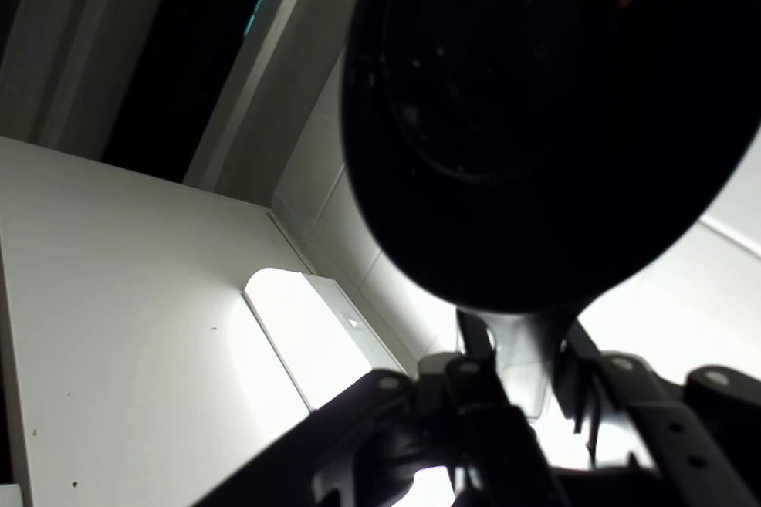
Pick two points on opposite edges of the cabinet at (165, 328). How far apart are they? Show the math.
Real size ≈ 17.3 cm
Opposite edges: (7, 341), (256, 321)
Size in the image = √((256 - 7)² + (341 - 321)²) = 250 px
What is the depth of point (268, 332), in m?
0.444
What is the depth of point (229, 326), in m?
0.429
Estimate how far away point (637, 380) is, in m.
0.118
